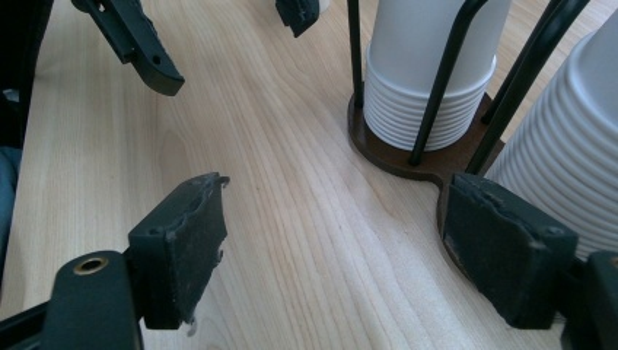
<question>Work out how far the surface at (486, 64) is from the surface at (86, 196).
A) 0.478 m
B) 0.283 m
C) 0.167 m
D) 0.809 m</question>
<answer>B</answer>
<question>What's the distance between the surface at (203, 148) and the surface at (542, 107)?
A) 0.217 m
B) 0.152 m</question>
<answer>A</answer>
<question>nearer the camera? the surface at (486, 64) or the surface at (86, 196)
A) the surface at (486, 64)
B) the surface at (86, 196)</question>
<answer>A</answer>
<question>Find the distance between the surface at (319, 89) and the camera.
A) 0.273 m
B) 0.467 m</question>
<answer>A</answer>
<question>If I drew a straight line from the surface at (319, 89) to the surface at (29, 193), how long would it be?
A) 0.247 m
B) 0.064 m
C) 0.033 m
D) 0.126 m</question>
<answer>A</answer>
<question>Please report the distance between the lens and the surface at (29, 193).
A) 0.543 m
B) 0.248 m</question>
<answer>B</answer>
